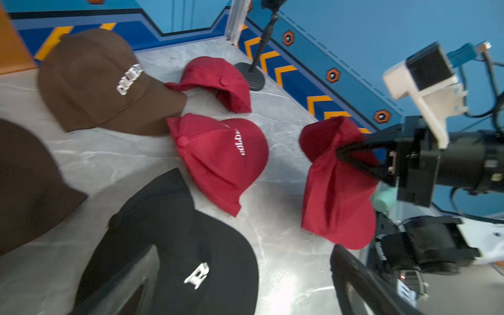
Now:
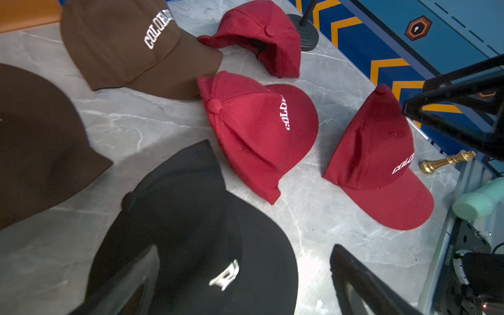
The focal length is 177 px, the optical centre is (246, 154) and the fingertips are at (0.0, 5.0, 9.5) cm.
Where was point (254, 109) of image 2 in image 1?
[214, 142]
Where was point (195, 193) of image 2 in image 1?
[170, 211]
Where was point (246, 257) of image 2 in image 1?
[215, 260]
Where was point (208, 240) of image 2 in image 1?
[181, 246]
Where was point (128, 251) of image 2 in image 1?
[118, 259]
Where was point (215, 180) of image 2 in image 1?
[187, 199]
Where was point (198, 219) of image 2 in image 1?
[173, 230]
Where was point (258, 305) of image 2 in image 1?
[227, 301]
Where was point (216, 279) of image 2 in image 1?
[190, 277]
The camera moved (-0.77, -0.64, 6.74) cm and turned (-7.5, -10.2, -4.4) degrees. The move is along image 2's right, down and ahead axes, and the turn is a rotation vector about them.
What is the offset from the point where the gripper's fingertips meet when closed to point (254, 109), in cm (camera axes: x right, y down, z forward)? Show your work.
Match in image 1: (214, 142)
Lens distortion: small
With the camera's turn undone = (214, 142) rotated by (7.5, 10.2, 4.4) degrees = (247, 117)
Parallax in y = 117 - 109 = 8 px, too small to triangulate
Estimated depth ≈ 21.1 cm
Right of the camera ≈ 0.9 cm
Down from the camera ≈ -5.0 cm
From the fingertips = (right, down, depth) - fingertips = (0.9, -5.0, 21.1) - (0.0, 5.0, 9.5) = (0.9, -10.0, 11.6) cm
Is that point where the fingertips would close? no
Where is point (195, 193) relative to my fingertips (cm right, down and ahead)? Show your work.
Match in image 1: (170, 211)
Lens distortion: small, but non-square pixels can throw off triangulation
Estimated depth ≈ 16.6 cm
Right of the camera ≈ -4.8 cm
Down from the camera ≈ 3.5 cm
From the fingertips = (right, down, depth) - fingertips = (-4.8, 3.5, 16.6) - (0.0, 5.0, 9.5) = (-4.8, -1.5, 7.1) cm
Is that point where the fingertips would close? no
